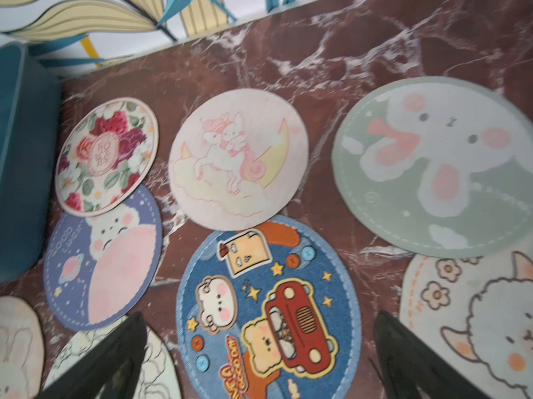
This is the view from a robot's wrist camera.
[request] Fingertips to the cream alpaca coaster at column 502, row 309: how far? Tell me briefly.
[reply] I estimate 21.4 centimetres.
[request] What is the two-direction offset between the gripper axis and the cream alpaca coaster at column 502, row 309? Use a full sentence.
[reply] It's 19.3 centimetres to the right and 7.0 centimetres down in the gripper's frame.
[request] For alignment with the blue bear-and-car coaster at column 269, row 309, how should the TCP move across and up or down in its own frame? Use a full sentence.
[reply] Move the gripper 1.0 centimetres to the right and 10.8 centimetres down.
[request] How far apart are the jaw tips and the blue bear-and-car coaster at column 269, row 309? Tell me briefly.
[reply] Something like 14.1 centimetres.
